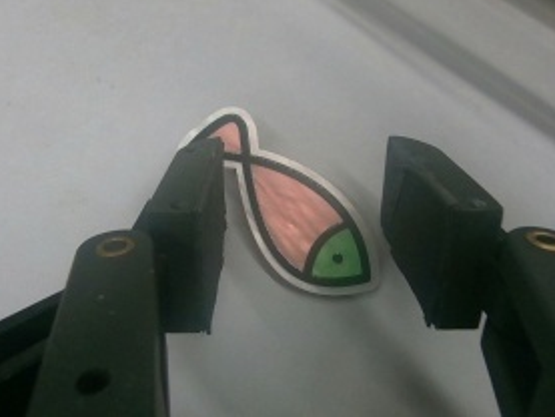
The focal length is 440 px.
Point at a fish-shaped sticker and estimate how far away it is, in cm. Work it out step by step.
Pixel: (291, 215)
Endpoints: (216, 110), (352, 294)
Apparent span = sqrt((352 - 216)^2 + (294 - 110)^2) = 229 px
Real span: about 6.1 cm
Depth = focal length * real span / apparent span = 440 * 6.1 / 229 = 11.7 cm
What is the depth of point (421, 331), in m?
0.101
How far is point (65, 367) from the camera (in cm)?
4.7
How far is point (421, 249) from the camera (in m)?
0.078
